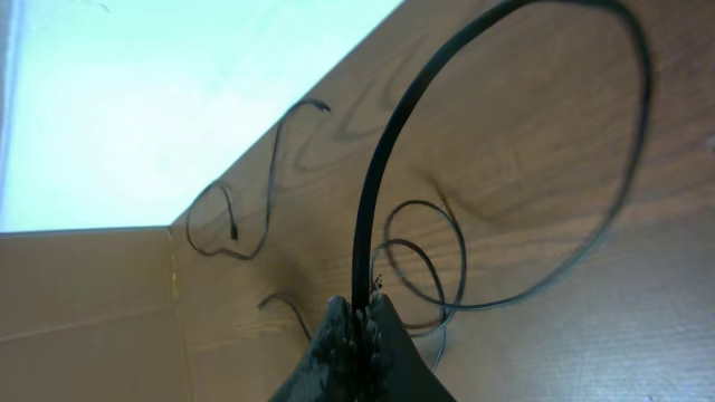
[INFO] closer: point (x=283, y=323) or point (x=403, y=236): Point (x=403, y=236)
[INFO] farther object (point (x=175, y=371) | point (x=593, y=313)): Point (x=175, y=371)
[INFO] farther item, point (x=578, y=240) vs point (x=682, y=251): Point (x=578, y=240)
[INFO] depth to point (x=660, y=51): 0.285 m
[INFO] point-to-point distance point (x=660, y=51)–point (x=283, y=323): 0.609 m
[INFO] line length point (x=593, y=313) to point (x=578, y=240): 0.064 m
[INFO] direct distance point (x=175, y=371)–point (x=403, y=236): 0.786 m
